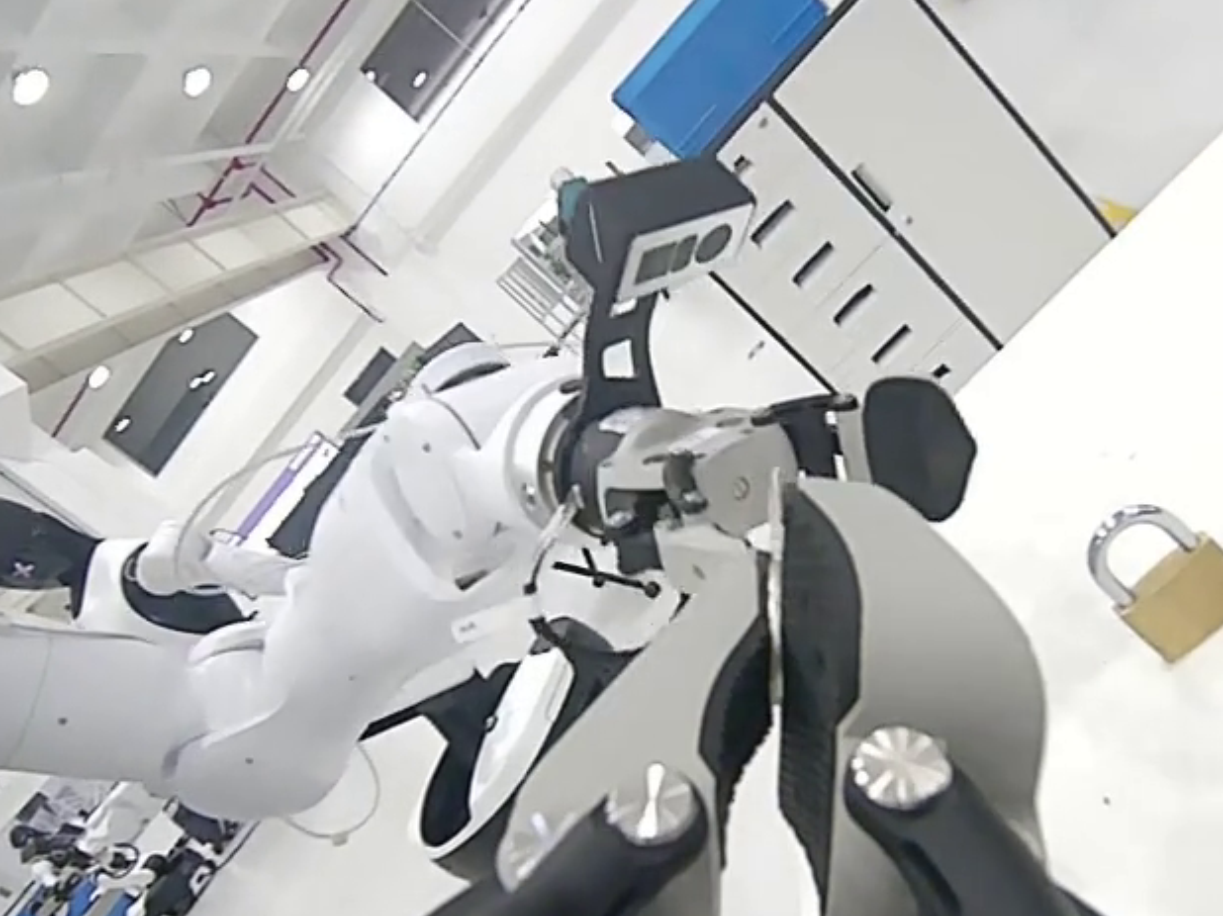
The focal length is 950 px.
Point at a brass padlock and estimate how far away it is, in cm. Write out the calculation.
Position in the image: (1196, 590)
Edges: (1120, 617), (1201, 536)
Apparent size = √((1201 - 1120)² + (617 - 536)²) = 115 px
Physical size ≈ 4.1 cm
Depth = focal length × physical size / apparent size = 950 × 4.1 / 115 = 33.9 cm
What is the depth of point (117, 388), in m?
5.808
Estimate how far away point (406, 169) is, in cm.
595.4
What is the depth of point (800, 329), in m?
2.308
